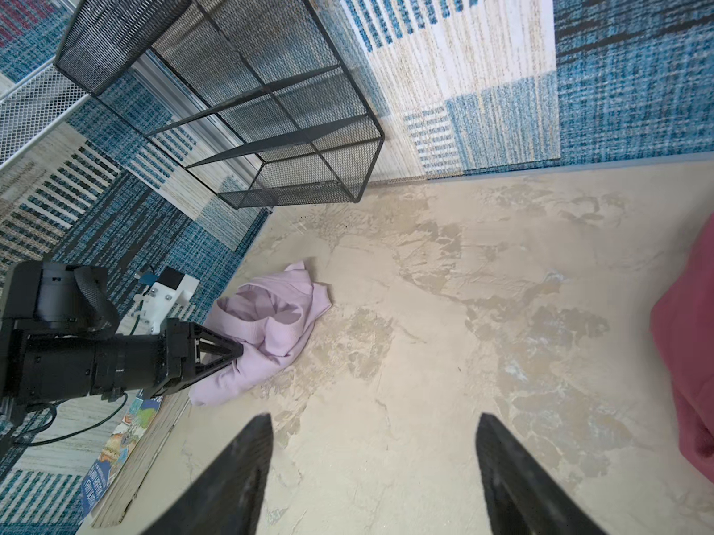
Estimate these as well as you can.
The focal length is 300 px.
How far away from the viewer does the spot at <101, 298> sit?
about 32.1 centimeters
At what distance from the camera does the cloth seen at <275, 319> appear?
about 43.6 centimeters
